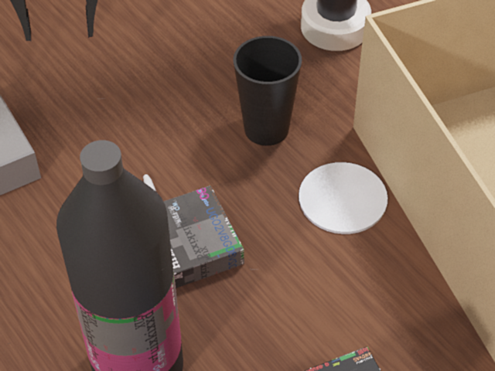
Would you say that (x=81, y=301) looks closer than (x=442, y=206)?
Yes

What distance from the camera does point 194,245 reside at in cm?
106.0

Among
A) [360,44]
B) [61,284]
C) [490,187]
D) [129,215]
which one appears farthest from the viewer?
[360,44]

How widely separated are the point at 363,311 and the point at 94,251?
348 mm

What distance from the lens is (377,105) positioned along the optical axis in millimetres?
1105

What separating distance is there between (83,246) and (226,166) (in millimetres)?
386

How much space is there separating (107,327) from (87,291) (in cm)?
4.9

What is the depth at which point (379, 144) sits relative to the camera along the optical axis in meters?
1.131

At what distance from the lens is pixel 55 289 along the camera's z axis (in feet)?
3.477

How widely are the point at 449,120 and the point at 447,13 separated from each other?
0.146m

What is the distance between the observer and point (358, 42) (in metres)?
1.272

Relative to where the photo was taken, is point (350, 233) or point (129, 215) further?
point (350, 233)

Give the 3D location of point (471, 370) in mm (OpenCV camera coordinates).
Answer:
(215, 178, 999)

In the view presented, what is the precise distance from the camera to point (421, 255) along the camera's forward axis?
1083 mm

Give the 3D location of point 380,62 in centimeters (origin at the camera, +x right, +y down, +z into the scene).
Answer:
(13.6, -12.5, 106.0)

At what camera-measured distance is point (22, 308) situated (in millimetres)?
1045

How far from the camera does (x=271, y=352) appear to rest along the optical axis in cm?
101.2
